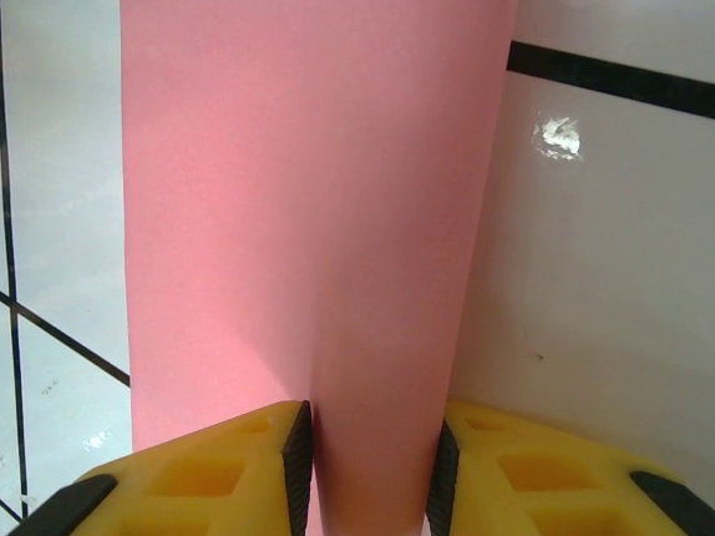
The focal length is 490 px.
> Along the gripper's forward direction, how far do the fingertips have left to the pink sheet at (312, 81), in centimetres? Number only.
1.3
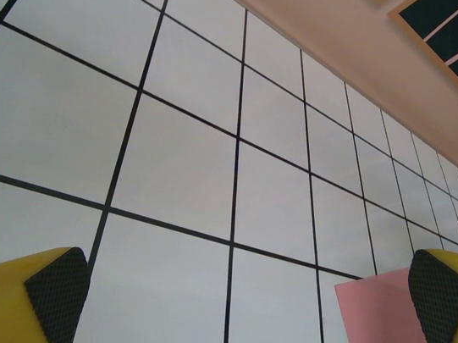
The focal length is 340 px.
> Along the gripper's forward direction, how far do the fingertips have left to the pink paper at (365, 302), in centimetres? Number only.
15.8
